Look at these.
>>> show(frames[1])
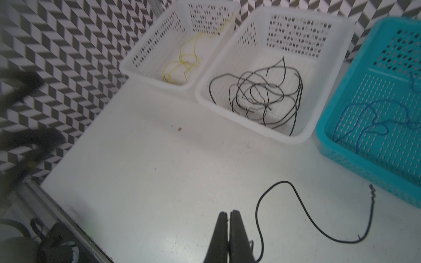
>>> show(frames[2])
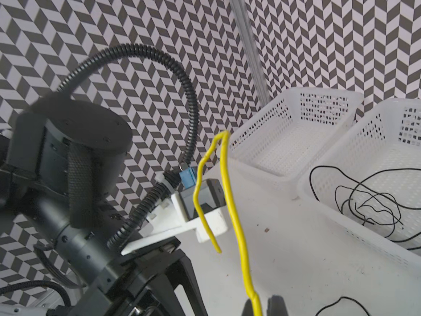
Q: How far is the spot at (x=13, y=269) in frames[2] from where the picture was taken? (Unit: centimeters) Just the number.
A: 66.8
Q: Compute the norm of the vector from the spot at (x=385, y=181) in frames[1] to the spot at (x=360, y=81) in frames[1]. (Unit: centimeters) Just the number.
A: 26.6
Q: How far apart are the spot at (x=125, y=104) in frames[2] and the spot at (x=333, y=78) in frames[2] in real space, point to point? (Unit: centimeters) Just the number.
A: 55.7
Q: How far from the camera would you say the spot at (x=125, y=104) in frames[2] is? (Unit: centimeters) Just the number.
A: 68.9
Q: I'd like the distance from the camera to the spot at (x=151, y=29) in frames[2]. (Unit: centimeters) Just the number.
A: 67.5
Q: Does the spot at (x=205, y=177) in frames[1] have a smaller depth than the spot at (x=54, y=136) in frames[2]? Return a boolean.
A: False
